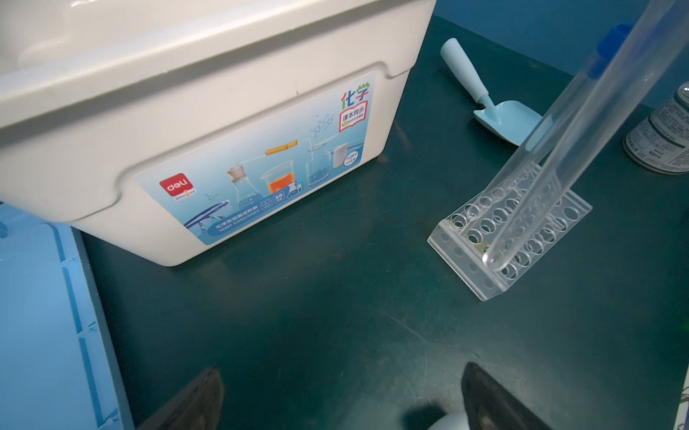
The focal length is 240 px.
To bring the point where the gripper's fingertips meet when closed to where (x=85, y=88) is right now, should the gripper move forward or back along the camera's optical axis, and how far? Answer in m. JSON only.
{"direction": "back", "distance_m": 0.017}

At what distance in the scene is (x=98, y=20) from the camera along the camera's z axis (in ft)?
0.689

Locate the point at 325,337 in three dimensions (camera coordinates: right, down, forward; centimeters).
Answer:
(-1.1, 8.1, 20.7)

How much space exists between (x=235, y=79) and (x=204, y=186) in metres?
0.074

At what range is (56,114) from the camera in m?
0.092

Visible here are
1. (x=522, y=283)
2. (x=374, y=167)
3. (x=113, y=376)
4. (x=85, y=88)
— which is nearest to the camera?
(x=85, y=88)

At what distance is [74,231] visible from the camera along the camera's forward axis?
0.763 ft

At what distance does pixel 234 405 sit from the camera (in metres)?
0.186

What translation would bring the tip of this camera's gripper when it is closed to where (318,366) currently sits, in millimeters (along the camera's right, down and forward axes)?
(-16, 48, 104)

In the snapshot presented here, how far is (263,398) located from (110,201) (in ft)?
0.530

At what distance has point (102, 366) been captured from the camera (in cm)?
19.1

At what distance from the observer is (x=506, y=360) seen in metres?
0.201

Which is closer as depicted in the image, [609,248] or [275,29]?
[275,29]

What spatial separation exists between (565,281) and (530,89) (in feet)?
0.909

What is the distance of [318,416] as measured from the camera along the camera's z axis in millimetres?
184

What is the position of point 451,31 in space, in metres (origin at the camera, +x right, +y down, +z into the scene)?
(0.193, -0.328, 0.414)

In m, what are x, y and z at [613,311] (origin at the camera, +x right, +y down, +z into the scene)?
(0.251, 0.063, 0.219)

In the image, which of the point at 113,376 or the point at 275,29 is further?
the point at 113,376

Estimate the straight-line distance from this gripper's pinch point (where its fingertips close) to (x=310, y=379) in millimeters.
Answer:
116

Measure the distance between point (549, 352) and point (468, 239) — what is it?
111mm

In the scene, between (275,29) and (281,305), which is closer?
(275,29)

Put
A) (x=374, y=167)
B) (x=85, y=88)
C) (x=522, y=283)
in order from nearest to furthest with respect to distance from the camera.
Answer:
(x=85, y=88) → (x=522, y=283) → (x=374, y=167)

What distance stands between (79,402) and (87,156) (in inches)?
7.17

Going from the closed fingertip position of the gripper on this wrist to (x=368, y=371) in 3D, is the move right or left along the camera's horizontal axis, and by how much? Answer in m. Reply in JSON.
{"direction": "right", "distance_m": 0.024}

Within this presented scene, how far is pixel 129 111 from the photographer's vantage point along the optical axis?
106 millimetres

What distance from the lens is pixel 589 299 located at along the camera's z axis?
224 mm

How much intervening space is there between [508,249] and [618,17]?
375 mm
